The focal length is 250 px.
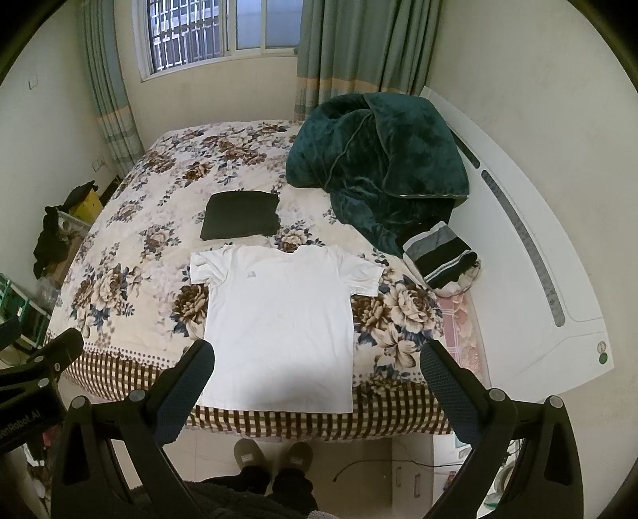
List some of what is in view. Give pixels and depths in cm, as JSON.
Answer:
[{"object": "flat white cotton T-shirt", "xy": [279, 319], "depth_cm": 68.7}, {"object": "floral bed", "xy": [120, 288], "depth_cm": 67.7}]

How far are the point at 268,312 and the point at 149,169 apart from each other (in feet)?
3.743

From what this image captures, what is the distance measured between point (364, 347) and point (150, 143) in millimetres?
2382

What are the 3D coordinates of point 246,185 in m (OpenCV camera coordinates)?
(-0.303, -0.377, 1.000)

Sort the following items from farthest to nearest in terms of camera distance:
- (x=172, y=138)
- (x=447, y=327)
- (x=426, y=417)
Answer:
(x=172, y=138)
(x=447, y=327)
(x=426, y=417)

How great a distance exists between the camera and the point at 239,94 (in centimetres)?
138.1

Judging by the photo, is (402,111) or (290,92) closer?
(402,111)

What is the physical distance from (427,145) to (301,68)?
3.338 feet

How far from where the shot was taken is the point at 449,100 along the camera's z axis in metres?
0.901

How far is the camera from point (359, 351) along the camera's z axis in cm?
65.3

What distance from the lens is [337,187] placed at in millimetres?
956

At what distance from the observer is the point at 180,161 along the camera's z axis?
1.102m

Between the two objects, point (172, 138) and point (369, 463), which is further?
point (172, 138)

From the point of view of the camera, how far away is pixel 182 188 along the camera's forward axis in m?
0.983

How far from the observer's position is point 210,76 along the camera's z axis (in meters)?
1.240

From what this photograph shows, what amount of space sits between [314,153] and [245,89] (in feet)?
3.449

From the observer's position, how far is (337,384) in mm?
595

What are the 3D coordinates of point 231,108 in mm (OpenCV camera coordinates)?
(-641, -1238, 1472)
